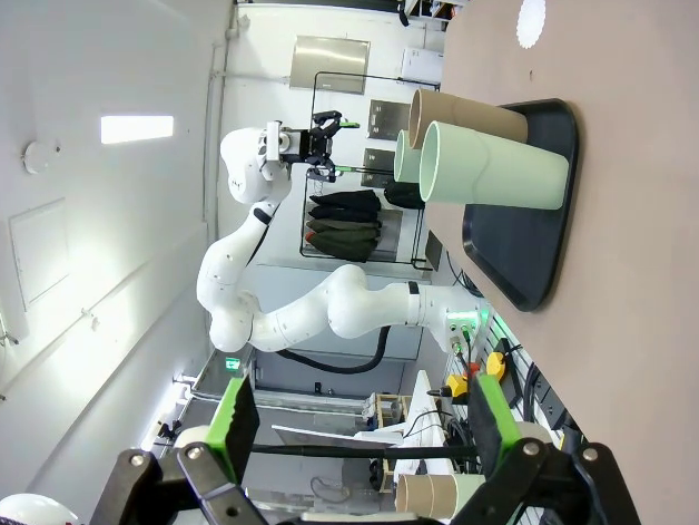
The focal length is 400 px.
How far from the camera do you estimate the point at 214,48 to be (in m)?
4.020

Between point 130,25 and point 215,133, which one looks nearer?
point 130,25

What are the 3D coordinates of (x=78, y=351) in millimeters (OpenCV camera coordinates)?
(-1695, 543, 2081)

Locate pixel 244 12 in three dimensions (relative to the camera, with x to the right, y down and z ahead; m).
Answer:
(-1.276, -3.031, 4.138)

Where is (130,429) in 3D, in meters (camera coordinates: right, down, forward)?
(-1.823, 1.372, 2.810)

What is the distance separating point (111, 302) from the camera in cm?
251.3

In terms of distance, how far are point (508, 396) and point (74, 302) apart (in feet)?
7.847

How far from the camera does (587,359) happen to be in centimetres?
34.1

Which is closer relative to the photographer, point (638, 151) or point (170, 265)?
point (638, 151)

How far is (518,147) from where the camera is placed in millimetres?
393

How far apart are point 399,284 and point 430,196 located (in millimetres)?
632

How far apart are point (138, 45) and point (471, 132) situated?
121.44 inches

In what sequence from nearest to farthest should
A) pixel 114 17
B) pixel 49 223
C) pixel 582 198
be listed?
pixel 582 198
pixel 49 223
pixel 114 17

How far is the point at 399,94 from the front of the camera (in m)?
4.185

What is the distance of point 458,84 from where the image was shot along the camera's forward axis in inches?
34.29

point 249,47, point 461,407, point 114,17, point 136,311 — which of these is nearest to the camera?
point 461,407

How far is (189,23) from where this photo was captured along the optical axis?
3243mm

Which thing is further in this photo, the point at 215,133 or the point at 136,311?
the point at 215,133

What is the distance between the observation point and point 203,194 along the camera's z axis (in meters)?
4.370

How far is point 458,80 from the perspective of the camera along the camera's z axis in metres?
0.873

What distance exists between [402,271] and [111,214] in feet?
9.951

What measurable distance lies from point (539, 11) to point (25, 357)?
2.399 m

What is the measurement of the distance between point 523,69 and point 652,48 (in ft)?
0.965
